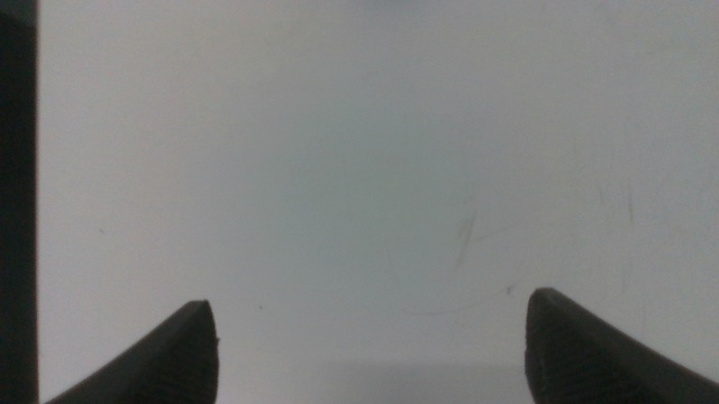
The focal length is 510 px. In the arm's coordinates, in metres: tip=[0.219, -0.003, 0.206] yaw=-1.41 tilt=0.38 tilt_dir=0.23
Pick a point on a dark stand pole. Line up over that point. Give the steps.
Dark stand pole: at (20, 321)
Going straight down, the gripper lands at: (380, 248)
Offset right in the picture ≈ -0.223 m
Offset up in the picture ≈ -0.034 m
Picture right, in the arm's axes = (cos(yaw), sin(yaw)) = (cos(-1.41), sin(-1.41)) = (0.160, -0.987)
Picture up, in the arm's axes = (-sin(yaw), cos(yaw)) = (0.987, 0.160)
Move = offset right × picture right + offset up × picture up = -0.223 × (0.160, -0.987) + (-0.034) × (0.987, 0.160) = (-0.069, 0.215) m
New position = tip + move = (0.219, -0.003) + (-0.069, 0.215) = (0.150, 0.212) m
Length of the move = √((-0.069)² + 0.215²) = 0.226 m
Already lined up (within 0.02 m)? 0.226 ≥ 0.02, so no
